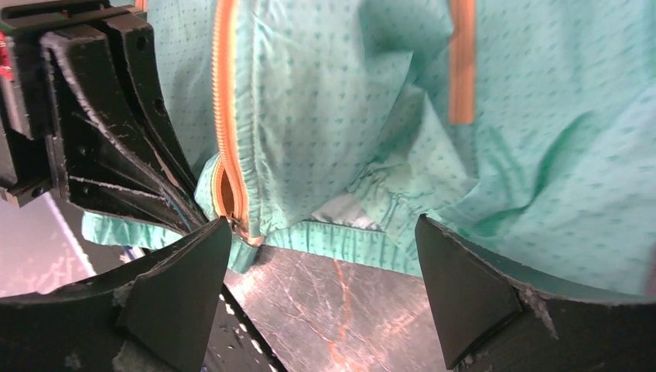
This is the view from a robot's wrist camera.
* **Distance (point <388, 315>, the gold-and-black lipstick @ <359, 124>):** Not in the image
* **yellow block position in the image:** No yellow block visible
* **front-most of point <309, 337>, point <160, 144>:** Point <160, 144>
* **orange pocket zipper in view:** YES
